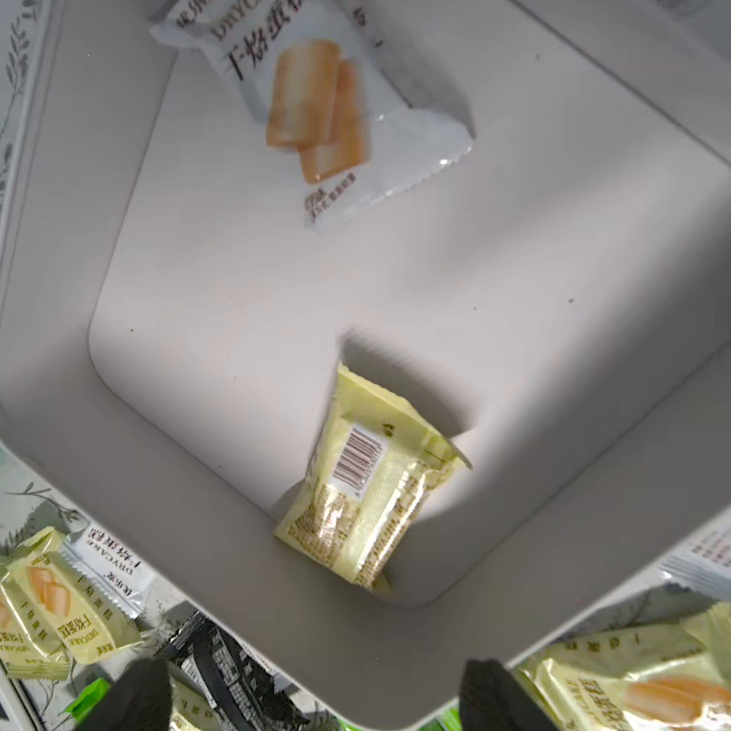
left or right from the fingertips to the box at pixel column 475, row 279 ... Right
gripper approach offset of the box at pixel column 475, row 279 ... 9.1 centimeters
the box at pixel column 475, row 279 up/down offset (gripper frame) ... Up 5.2 centimeters
